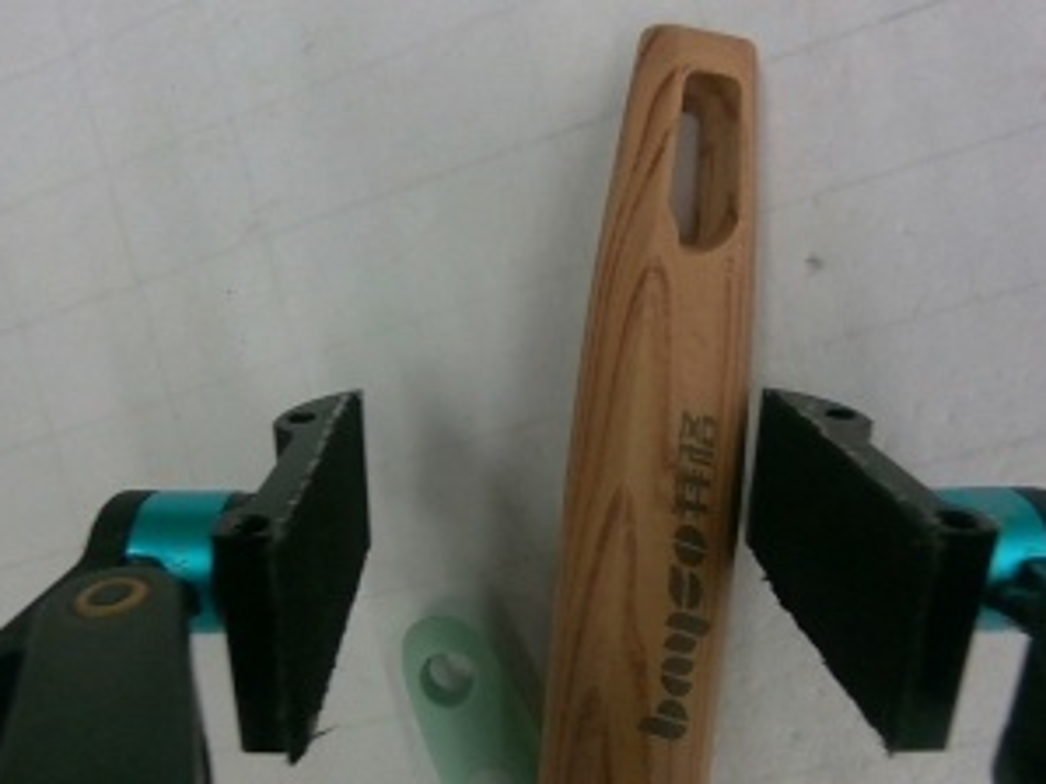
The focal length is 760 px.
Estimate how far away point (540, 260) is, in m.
0.107
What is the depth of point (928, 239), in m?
0.097
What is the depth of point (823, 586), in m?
0.076
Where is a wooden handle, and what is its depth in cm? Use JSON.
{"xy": [666, 358], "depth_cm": 8.9}
